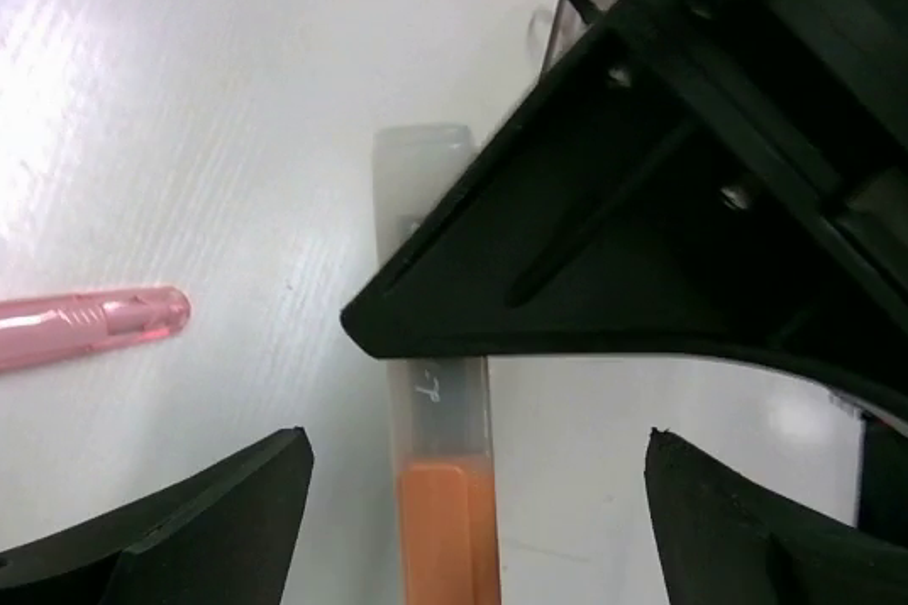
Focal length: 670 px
(1) If the orange marker at (439, 397) and the pink marker at (7, 336) swapped places, which one would move leftward in the picture, the pink marker at (7, 336) or the orange marker at (439, 397)?
Solution: the orange marker
(2) From the camera's view, the orange marker at (439, 397) is not on which side of the pink marker at (7, 336): right or left?
Solution: left
